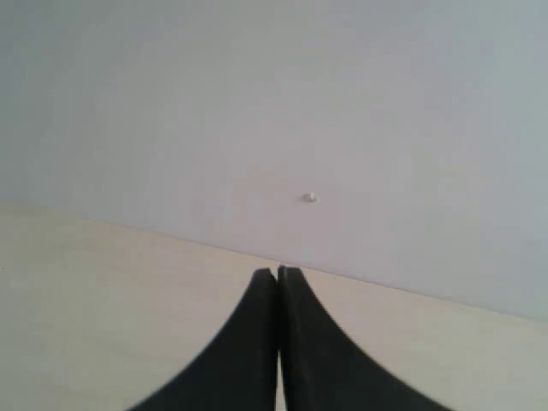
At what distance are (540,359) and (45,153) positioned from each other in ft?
2.681

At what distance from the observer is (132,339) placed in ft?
1.465

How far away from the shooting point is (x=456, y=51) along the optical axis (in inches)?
23.58

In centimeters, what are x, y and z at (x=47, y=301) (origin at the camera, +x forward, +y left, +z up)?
(46.4, 24.5, -12.6)

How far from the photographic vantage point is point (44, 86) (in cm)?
59.9

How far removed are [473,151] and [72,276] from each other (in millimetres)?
591

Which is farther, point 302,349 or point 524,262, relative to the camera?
point 524,262

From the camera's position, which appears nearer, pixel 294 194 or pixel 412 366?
pixel 412 366

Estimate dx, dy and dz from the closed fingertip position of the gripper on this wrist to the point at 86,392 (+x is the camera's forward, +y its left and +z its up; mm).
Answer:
(251, 164, -147)

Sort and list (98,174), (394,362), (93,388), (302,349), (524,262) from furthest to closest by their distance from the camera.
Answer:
(524,262), (98,174), (394,362), (93,388), (302,349)

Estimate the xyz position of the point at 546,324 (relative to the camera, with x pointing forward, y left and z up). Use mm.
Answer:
(762, -491, -248)

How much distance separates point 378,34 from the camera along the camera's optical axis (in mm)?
587

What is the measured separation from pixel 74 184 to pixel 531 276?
769 millimetres

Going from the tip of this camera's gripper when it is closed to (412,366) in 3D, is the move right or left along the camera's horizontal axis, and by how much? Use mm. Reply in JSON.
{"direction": "right", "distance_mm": 177}

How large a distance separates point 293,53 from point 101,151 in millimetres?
318

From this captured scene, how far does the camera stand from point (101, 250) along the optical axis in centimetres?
59.4

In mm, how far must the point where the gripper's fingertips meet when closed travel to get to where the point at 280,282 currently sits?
15

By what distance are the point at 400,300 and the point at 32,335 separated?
538mm

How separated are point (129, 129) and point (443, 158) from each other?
1.565 ft

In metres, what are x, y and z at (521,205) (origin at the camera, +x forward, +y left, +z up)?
(0.683, -0.399, -0.030)

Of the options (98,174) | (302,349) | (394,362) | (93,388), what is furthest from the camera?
(98,174)

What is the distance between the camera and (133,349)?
17.06 inches

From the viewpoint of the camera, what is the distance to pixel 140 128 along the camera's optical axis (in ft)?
2.044

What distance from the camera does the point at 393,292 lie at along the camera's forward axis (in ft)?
2.405

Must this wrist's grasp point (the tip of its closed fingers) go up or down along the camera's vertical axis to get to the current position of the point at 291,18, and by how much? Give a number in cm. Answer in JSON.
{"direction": "up", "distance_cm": 26.0}

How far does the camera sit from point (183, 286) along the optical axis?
1.861 ft

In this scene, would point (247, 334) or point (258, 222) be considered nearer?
point (247, 334)
